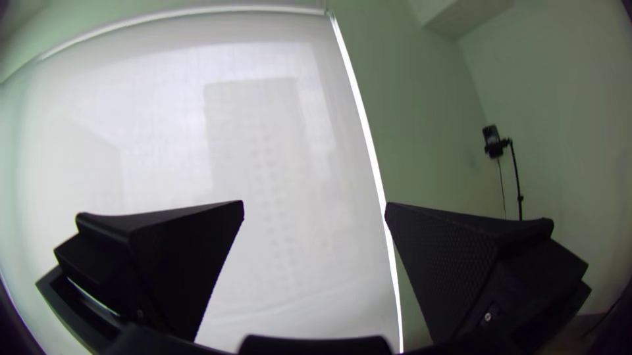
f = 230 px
Query: Relative to the camera, is the surface at column 465, row 166 farther off than the surface at column 460, row 79? Yes or no?
Result: No.
Query: Looking at this photo, is the surface at column 345, row 60 or the surface at column 158, row 8 farther from where the picture was taken?
Result: surface at column 345, row 60
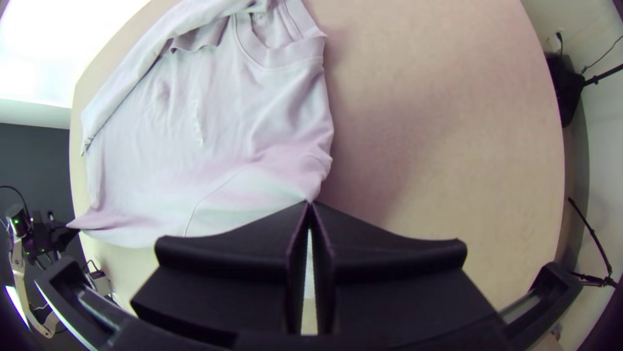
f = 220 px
Query: Relative to the camera, is the surface at column 476, row 71 farther off than the surface at column 204, row 119? Yes or no?
Result: No.
Query: Looking at this photo, is the surface at column 291, row 145 or the surface at column 118, row 142 farther from where the picture was taken?
Result: surface at column 118, row 142
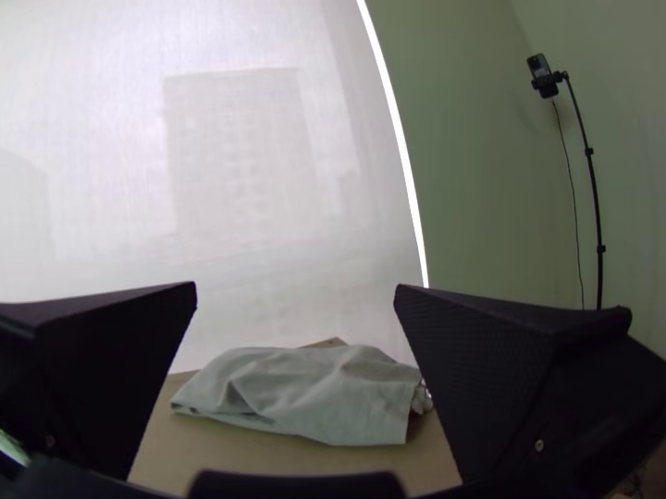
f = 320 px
Query: Relative to the camera, is the surface at column 358, row 117 farther off than the surface at column 466, row 109? Yes or no?
Result: No.
Query: Looking at this photo, is the surface at column 50, row 140 or the surface at column 478, row 181 farther from where the picture was taken?
Result: surface at column 478, row 181
